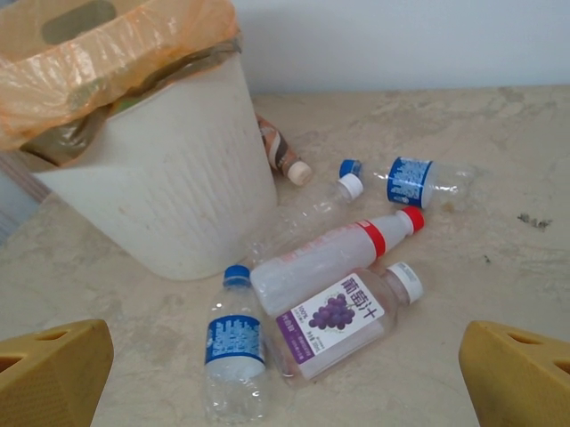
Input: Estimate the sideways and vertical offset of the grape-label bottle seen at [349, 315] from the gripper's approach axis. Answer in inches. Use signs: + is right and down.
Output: (2.3, 6.4)
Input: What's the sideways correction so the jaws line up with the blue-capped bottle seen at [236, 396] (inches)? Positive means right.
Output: -1.7
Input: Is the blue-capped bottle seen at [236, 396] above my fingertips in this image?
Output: no
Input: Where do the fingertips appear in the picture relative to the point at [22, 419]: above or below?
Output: above
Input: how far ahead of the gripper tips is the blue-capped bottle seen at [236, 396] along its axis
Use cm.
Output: 12.7
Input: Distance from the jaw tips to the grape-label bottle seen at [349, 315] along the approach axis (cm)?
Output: 18.1
